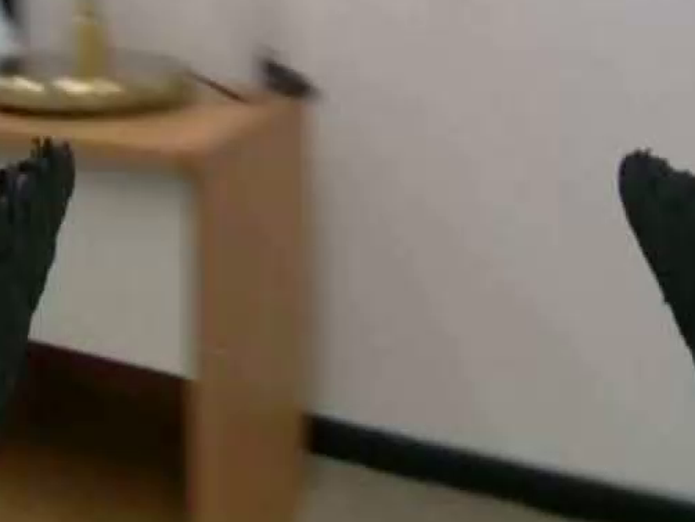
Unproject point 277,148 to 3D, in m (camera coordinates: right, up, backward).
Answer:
(-0.082, 0.097, -0.763)

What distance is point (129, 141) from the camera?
0.571m

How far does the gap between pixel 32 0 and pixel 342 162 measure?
1.751 feet

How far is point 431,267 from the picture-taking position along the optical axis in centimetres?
95.0

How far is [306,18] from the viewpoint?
3.022 ft

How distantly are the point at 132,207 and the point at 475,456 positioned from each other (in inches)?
23.36

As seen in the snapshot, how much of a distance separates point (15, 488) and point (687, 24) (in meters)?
0.923

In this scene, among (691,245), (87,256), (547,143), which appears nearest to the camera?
(691,245)

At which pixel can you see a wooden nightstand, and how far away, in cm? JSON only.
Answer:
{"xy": [238, 251], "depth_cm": 68.1}

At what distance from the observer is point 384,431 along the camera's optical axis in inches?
39.99

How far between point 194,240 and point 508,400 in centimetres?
53.6

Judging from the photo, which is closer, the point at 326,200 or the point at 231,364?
the point at 231,364

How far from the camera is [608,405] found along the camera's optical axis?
93.0cm

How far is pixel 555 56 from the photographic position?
857 millimetres

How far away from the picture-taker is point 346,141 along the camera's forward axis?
94.3 centimetres

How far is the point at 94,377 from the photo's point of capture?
1.014 m

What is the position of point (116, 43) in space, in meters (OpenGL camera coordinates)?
(-0.356, 0.251, -0.990)

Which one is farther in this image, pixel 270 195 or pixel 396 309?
pixel 396 309
